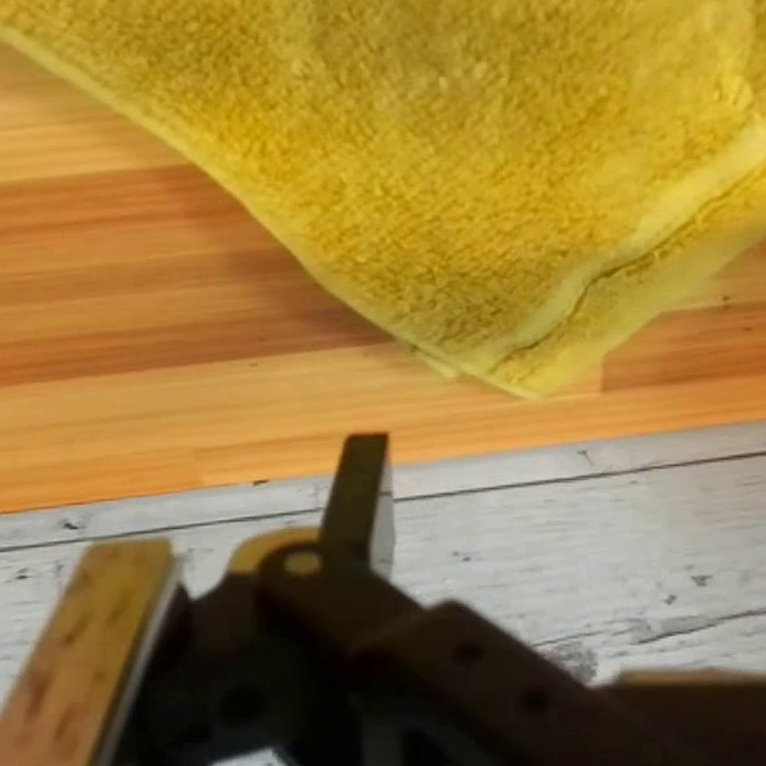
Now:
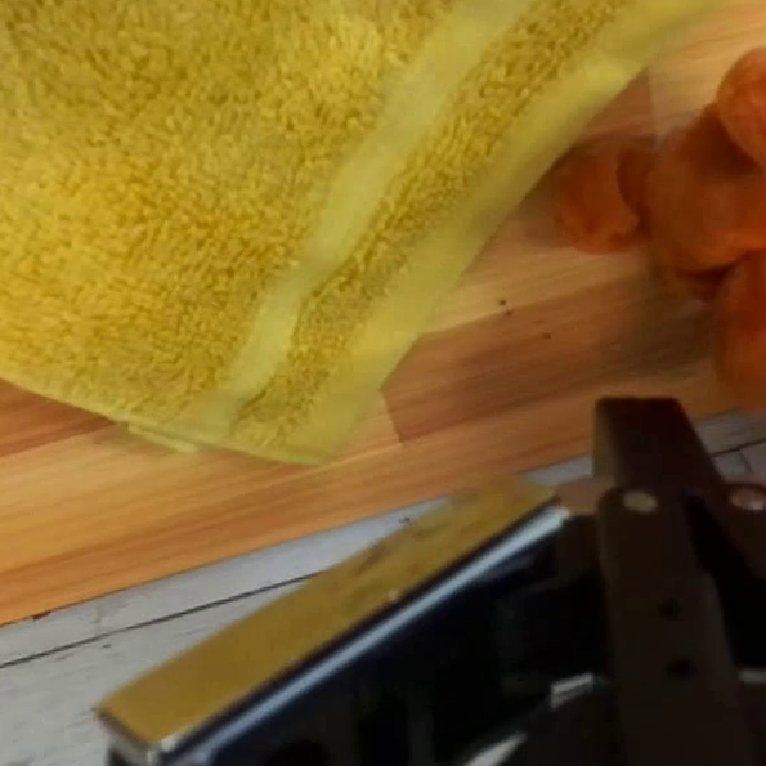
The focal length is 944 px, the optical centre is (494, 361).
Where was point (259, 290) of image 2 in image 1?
[574, 268]
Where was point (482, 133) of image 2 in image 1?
out of view
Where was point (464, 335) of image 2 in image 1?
[688, 318]
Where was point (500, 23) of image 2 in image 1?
out of view
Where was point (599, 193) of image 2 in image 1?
out of view
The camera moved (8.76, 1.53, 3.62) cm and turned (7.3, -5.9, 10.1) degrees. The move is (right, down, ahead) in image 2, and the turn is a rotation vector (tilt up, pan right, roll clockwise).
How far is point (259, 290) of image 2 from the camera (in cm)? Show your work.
In image 1: (574, 268)
Lens distortion: small
With the camera's turn undone = (574, 268) rotated by (-7.3, 5.9, -10.1) degrees = (665, 366)
Disparity in x = 665 − 259 = 406 px
Pixels from centre = 665 − 494 = 171 px
Depth = (focal length × move right − pixels from centre × move ahead) / disparity = (944 × 8.76 − 171 × 3.62) / 406 = (8269.44 − 619.02) / 406 = 7650.42 / 406 = 18.8 cm
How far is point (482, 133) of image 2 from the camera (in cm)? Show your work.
In image 1: out of view, so can't triangulate
Estimated depth ≈ 18.0 cm
